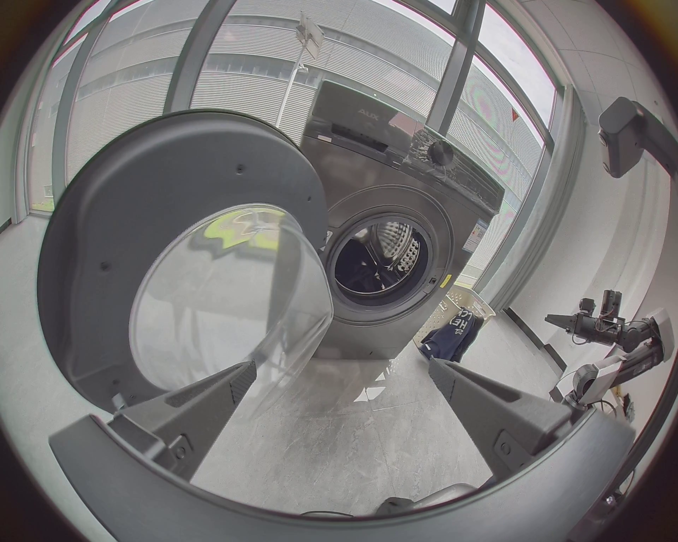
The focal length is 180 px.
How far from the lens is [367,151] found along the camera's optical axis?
1.085 feet

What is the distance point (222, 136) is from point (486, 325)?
2.099 meters

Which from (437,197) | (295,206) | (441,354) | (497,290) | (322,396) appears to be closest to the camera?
(295,206)

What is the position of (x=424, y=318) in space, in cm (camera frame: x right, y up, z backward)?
(33.2, -18.4, -65.8)

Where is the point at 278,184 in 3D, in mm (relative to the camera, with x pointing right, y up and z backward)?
(-67, 96, -185)

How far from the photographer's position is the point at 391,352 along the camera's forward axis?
0.759 meters

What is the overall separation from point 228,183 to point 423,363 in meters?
1.057

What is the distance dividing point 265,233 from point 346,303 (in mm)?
407

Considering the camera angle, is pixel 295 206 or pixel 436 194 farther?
pixel 436 194

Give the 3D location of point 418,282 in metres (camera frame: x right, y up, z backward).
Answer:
(0.255, -0.037, -0.560)

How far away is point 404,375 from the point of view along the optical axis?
2.485ft

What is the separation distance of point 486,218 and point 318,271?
1.766 ft

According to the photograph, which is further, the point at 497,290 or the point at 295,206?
the point at 497,290

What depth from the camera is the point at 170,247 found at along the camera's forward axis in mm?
111

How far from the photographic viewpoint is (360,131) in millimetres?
299

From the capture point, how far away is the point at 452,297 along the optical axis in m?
1.015

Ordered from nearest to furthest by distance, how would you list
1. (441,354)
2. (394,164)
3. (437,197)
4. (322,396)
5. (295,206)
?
(295,206) < (394,164) < (437,197) < (322,396) < (441,354)

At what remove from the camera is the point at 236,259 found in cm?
17.1

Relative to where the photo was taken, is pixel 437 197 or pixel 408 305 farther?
pixel 408 305

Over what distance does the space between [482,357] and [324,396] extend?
1163 mm

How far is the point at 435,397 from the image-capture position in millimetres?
679

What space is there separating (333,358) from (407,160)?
0.724 metres

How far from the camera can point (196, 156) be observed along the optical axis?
96 millimetres
